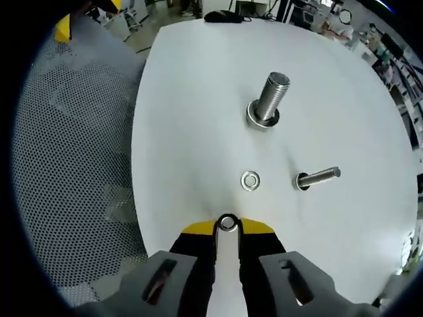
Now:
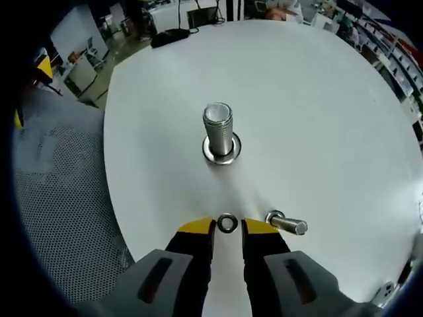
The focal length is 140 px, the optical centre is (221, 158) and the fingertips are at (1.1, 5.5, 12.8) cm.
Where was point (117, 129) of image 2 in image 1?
[157, 78]
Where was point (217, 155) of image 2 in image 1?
[259, 118]
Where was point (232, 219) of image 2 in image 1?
[256, 178]
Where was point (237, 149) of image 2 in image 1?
[275, 119]
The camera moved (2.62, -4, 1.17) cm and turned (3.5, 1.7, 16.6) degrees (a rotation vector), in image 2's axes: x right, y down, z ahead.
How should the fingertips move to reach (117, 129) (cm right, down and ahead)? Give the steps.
Match in image 1: (157, 78)
Lens distortion: too large to triangulate
Depth ≈ 17.4 cm
Right of the camera ≈ -16.7 cm
Down from the camera ≈ -4.6 cm
Offset = (right, down, depth) - fingertips = (-16.7, -4.6, 17.4) - (1.1, 5.5, 12.8) = (-17.8, -10.1, 4.6) cm
Between the fingers? no
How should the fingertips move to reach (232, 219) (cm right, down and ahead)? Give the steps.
Match in image 1: (256, 178)
Lens distortion: too large to triangulate
Depth ≈ 12.8 cm
Right of the camera ≈ 1.0 cm
Down from the camera ≈ 5.9 cm
Offset = (right, down, depth) - fingertips = (1.0, 5.9, 12.8) - (1.1, 5.5, 12.8) = (-0.1, 0.4, 0.0) cm
Between the fingers? yes
